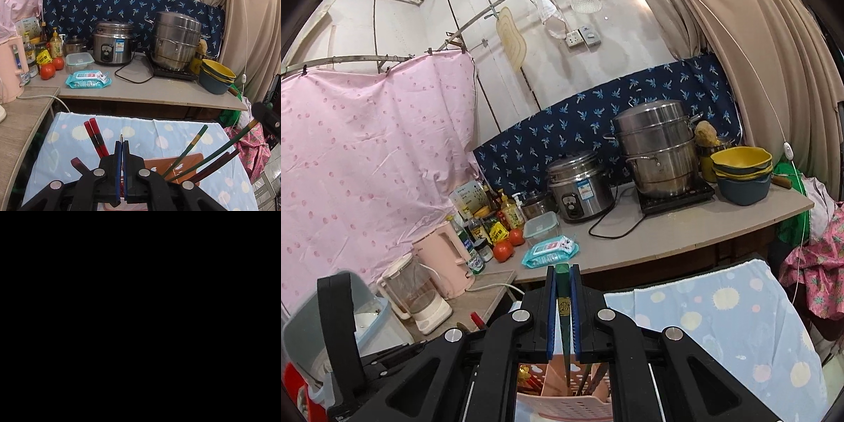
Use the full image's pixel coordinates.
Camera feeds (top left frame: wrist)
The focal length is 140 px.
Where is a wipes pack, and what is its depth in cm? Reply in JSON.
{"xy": [87, 79], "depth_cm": 58.3}
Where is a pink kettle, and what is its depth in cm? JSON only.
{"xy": [7, 69], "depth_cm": 37.9}
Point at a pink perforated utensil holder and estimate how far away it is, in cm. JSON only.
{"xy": [187, 162], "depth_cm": 23.9}
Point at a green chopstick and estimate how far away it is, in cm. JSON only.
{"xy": [191, 144], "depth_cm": 20.6}
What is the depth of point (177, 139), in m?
0.436
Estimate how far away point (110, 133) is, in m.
0.431
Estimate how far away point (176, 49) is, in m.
0.635
